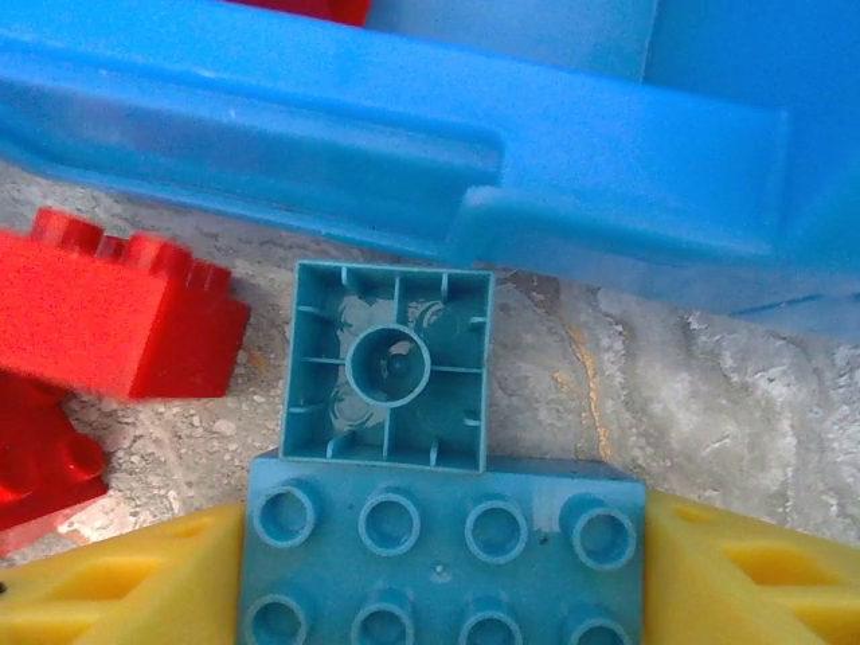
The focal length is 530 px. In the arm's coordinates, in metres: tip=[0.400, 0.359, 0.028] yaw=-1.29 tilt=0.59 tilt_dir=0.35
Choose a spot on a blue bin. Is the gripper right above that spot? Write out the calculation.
Blue bin: at (661, 151)
Going straight down, the gripper lands at: (437, 521)
Offset right in the picture ≈ 0.024 m
Offset up in the picture ≈ 0.045 m
Picture right, in the arm's axes = (cos(yaw), sin(yaw)) = (cos(-1.29), sin(-1.29)) = (0.277, -0.961)
Picture up, in the arm's axes = (-sin(yaw), cos(yaw)) = (0.961, 0.277)
Move = offset right × picture right + offset up × picture up = 0.024 × (0.277, -0.961) + 0.045 × (0.961, 0.277) = (0.050, -0.011) m
Target = tip + move = (0.400, 0.359) + (0.050, -0.011) = (0.450, 0.348) m
Distance to move = √(0.050² + (-0.011)²) = 0.051 m
Lined up (within 0.02 m)? 0.051 ≥ 0.02, so no
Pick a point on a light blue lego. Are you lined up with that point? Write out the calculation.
Light blue lego: at (520, 551)
Going straight down, the gripper lands at: (437, 521)
Offset right in the picture ≈ 0.013 m
Offset up in the picture ≈ -0.001 m
Picture right, in the arm's axes = (cos(yaw), sin(yaw)) = (cos(-1.29), sin(-1.29)) = (0.277, -0.961)
Picture up, in the arm's axes = (-sin(yaw), cos(yaw)) = (0.961, 0.277)
Move = offset right × picture right + offset up × picture up = 0.013 × (0.277, -0.961) + (-0.001) × (0.961, 0.277) = (0.003, -0.013) m
Target = tip + move = (0.400, 0.359) + (0.003, -0.013) = (0.403, 0.346) m
Distance to move = √(0.003² + (-0.013)²) = 0.013 m
Lined up (within 0.02 m)? 0.013 < 0.02, so yes
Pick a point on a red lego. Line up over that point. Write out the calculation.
Red lego: at (105, 315)
Going straight down, the gripper lands at: (437, 521)
Offset right in the picture ≈ -0.047 m
Offset up in the picture ≈ 0.034 m
Picture right, in the arm's axes = (cos(yaw), sin(yaw)) = (cos(-1.29), sin(-1.29)) = (0.277, -0.961)
Picture up, in the arm's axes = (-sin(yaw), cos(yaw)) = (0.961, 0.277)
Move = offset right × picture right + offset up × picture up = -0.047 × (0.277, -0.961) + 0.034 × (0.961, 0.277) = (0.020, 0.055) m
Target = tip + move = (0.400, 0.359) + (0.020, 0.055) = (0.420, 0.414) m
Distance to move = √(0.020² + 0.055²) = 0.059 m
Lined up before moving (within 0.02 m)? 0.059 ≥ 0.02, so no
